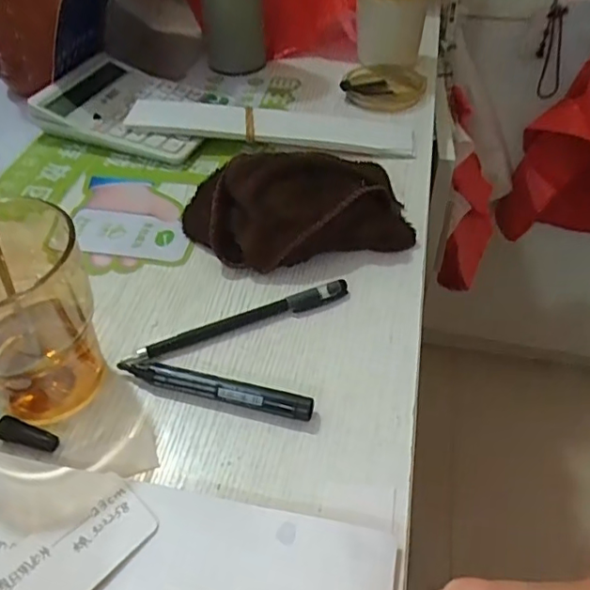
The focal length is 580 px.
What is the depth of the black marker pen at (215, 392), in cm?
33.8
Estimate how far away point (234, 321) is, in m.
0.37
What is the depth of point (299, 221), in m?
0.40
